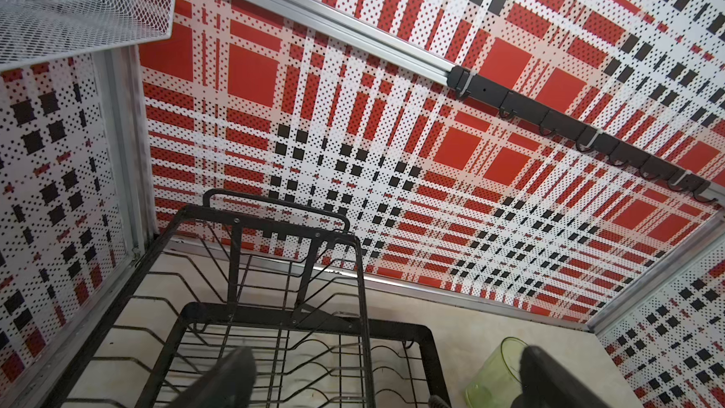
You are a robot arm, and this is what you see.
- Alignment to the basket seen at (62, 8), two components please: lateral and vertical.
- Left by 29.5cm; up by 12.3cm.
- I'd like the distance from the camera to the basket seen at (62, 8).
- 25.5cm.
